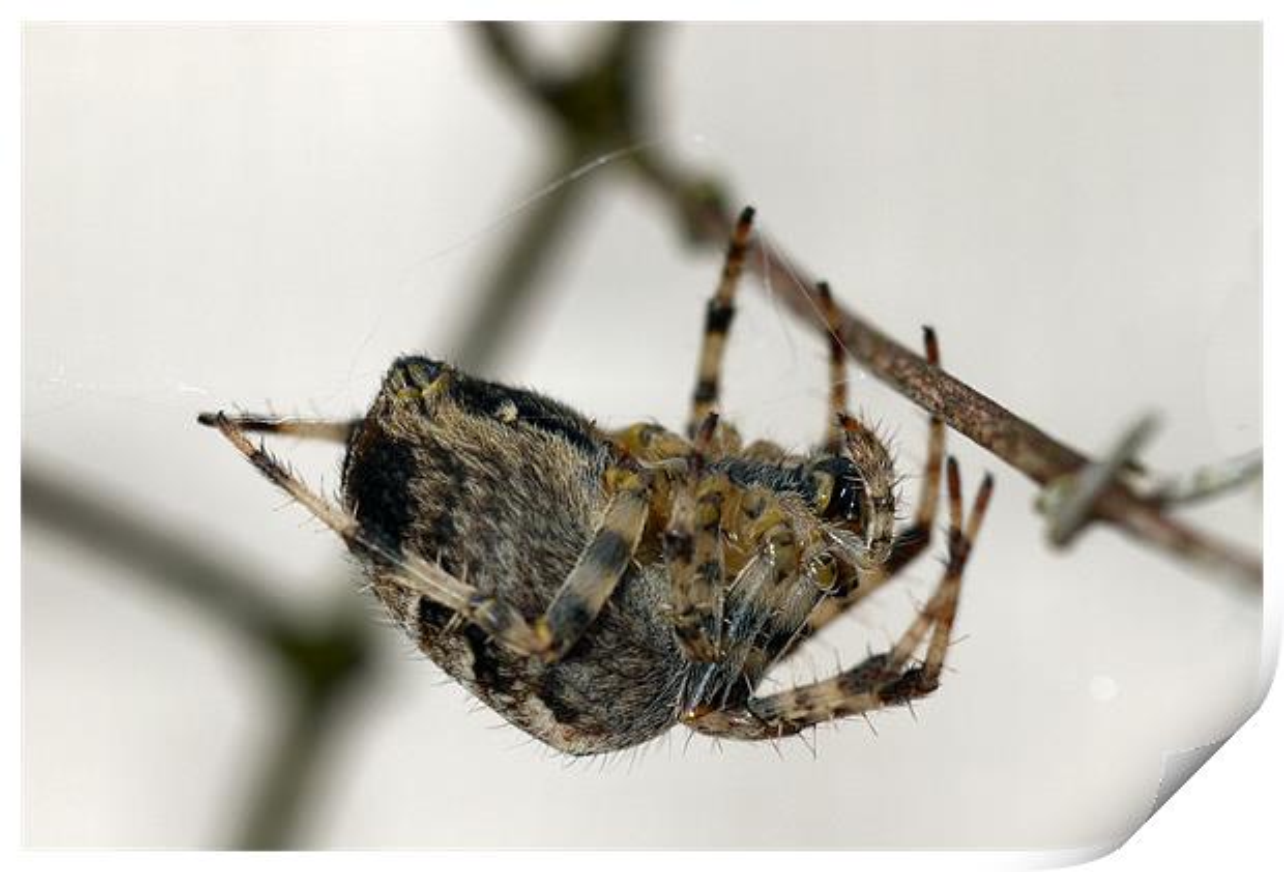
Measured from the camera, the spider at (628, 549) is 6 centimeters away.
